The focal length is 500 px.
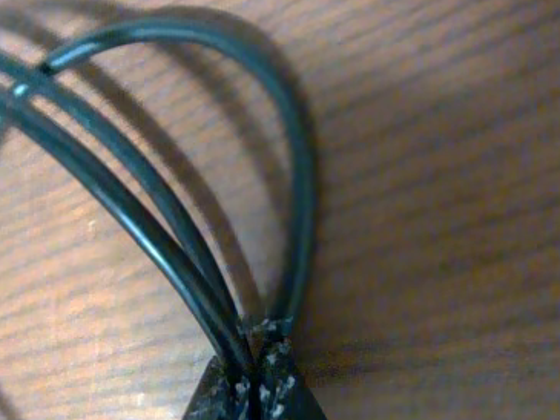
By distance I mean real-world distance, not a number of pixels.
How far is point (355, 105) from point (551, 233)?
3.8 centimetres

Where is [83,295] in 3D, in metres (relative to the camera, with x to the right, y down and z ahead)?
(-0.046, 0.020, 0.113)

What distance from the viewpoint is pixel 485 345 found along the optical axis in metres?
0.085

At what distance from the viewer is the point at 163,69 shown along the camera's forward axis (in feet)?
0.339

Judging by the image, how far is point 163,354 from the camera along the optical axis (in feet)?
0.349

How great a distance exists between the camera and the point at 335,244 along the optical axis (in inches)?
3.65

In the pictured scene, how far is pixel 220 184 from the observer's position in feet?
0.328

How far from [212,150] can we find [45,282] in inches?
2.19

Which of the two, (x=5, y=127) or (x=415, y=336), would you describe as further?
(x=5, y=127)

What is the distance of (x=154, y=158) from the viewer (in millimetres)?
105

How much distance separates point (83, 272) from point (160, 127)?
0.039 meters

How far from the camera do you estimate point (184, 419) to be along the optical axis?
2.95 inches

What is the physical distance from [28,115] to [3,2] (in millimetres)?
37

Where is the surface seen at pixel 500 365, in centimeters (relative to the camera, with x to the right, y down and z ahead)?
(3.6, 2.6, 8.4)

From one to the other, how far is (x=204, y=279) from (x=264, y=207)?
18 millimetres

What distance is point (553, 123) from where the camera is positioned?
0.264 feet

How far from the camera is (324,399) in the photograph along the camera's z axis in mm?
95

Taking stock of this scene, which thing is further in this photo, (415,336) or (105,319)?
(105,319)

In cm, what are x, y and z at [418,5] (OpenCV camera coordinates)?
(2.3, -3.4, 8.6)

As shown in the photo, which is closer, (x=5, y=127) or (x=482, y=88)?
(x=482, y=88)
